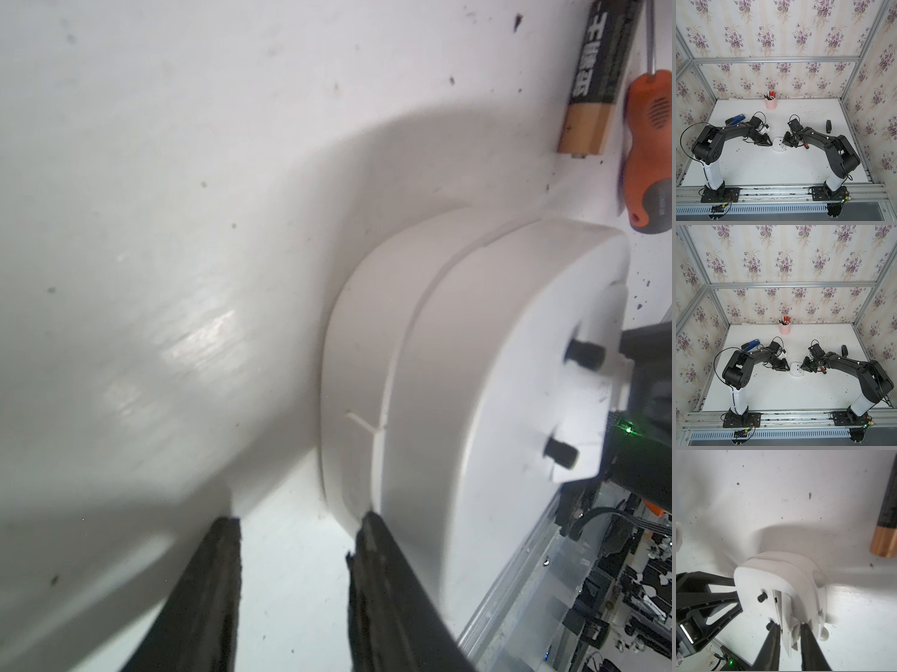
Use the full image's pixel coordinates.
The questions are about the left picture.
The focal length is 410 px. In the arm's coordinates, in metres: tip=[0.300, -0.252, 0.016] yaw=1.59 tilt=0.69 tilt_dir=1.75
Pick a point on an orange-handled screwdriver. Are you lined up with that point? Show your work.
Orange-handled screwdriver: pixel (653, 150)
Where the gripper would land if lowered vertically: (272, 503)
Error right in the picture ≈ 0.218 m
Error up in the picture ≈ 0.073 m
Picture right, in the arm's axes = (cos(yaw), sin(yaw)) = (cos(1.59), sin(1.59)) = (-0.019, 1.000)
Picture up, in the arm's axes = (-sin(yaw), cos(yaw)) = (-1.000, -0.019)
Move = error right × picture right + error up × picture up = 0.218 × (-0.019, 1.000) + 0.073 × (-1.000, -0.019) = (-0.077, 0.217) m
Goal = tip + move = (0.300, -0.252) + (-0.077, 0.217) = (0.223, -0.035) m
Length of the move = √((-0.077)² + 0.217²) = 0.230 m
Lined up (within 0.02 m)? 0.230 ≥ 0.02, so no
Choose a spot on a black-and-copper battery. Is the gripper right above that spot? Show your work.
Black-and-copper battery: pixel (604, 66)
Where the gripper would land if lowered vertically: (272, 503)
Error right in the picture ≈ 0.135 m
Error up in the picture ≈ 0.100 m
Picture right, in the arm's axes = (cos(yaw), sin(yaw)) = (cos(1.59), sin(1.59)) = (-0.019, 1.000)
Picture up, in the arm's axes = (-sin(yaw), cos(yaw)) = (-1.000, -0.019)
Move = error right × picture right + error up × picture up = 0.135 × (-0.019, 1.000) + 0.100 × (-1.000, -0.019) = (-0.103, 0.133) m
Goal = tip + move = (0.300, -0.252) + (-0.103, 0.133) = (0.197, -0.119) m
Length of the move = √((-0.103)² + 0.133²) = 0.168 m
Lined up (within 0.02 m)? 0.168 ≥ 0.02, so no
